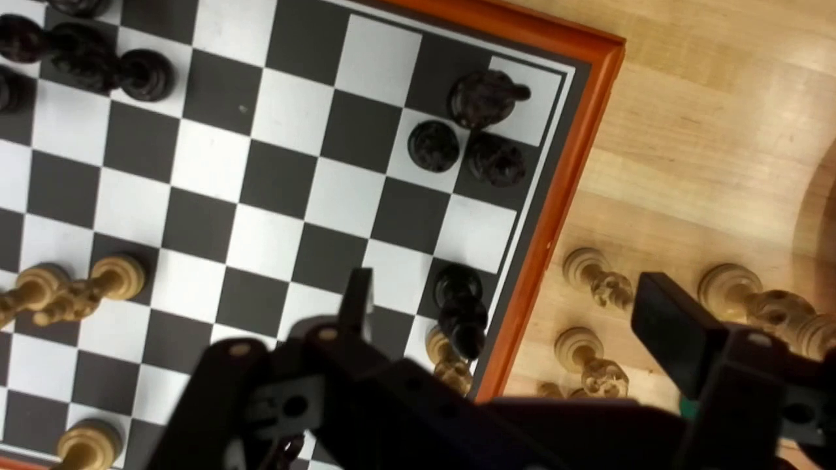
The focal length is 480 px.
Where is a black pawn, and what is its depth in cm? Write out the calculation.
Pixel: (434, 142)
Endpoints: (407, 146), (458, 146)
Apparent span = 458 - 407 = 51 px
Real span ≈ 2.8 cm
Distance = focal length * real span / apparent span = 480 * 2.8 / 51 = 26.4 cm
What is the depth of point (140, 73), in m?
0.25
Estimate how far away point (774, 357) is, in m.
0.11
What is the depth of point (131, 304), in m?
0.29
